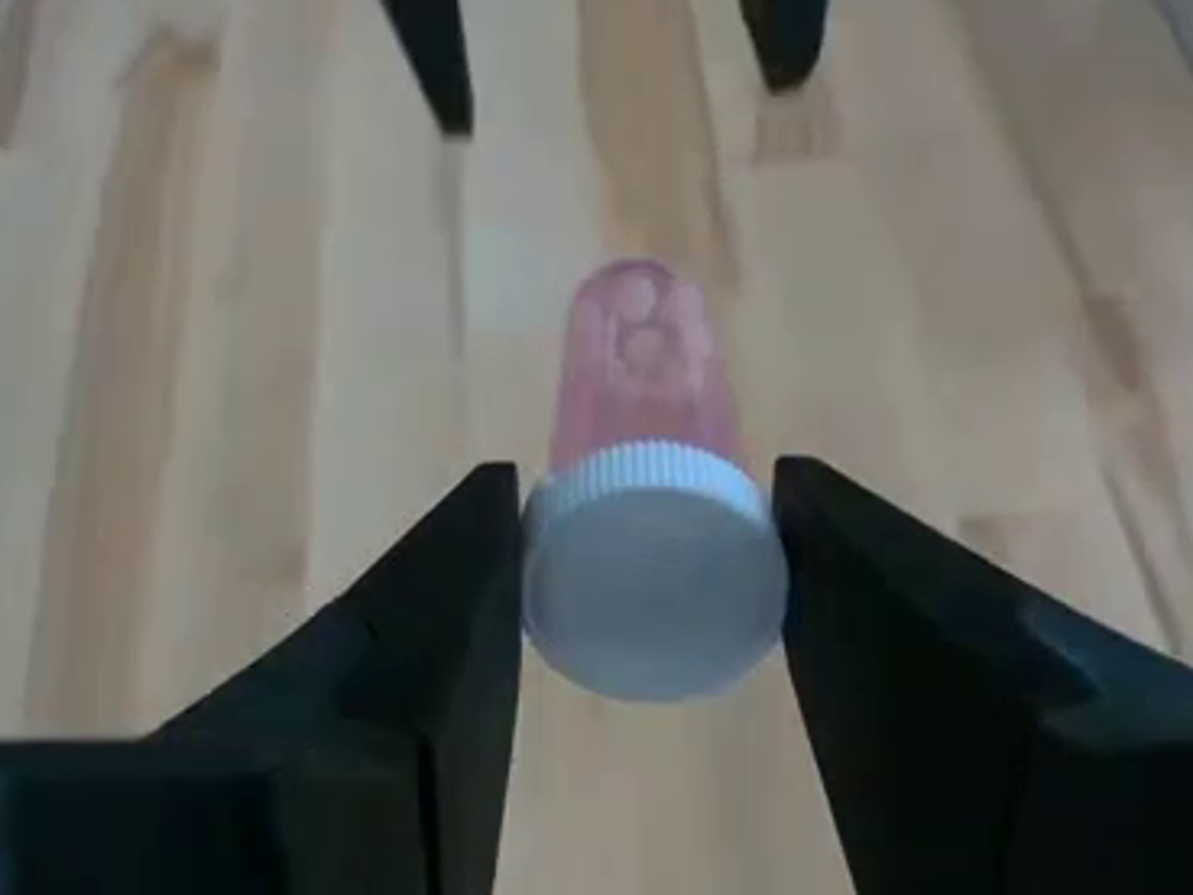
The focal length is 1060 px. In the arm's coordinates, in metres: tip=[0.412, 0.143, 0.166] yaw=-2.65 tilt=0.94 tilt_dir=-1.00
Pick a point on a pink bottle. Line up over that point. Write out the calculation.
Pink bottle: pixel (643, 462)
Where the gripper would land: (669, 517)
Gap right in the image: about -0.002 m
Gap up in the image: about -0.001 m
Image right, in the arm's axes = (cos(yaw), sin(yaw)) = (cos(-2.65), sin(-2.65)) = (-0.882, -0.472)
Image up, in the arm's axes = (-sin(yaw), cos(yaw)) = (0.472, -0.882)
Move = gap right * image right + gap up * image up = -0.002 * (-0.882, -0.472) + (-0.001) * (0.472, -0.882) = (0.001, 0.002) m
New position = tip + move = (0.412, 0.143) + (0.001, 0.002) = (0.413, 0.145) m
Length of the move = sqrt(0.001^2 + 0.002^2) = 0.002 m
Lined up to begin with (within 0.02 m)? 0.002 < 0.02, so yes
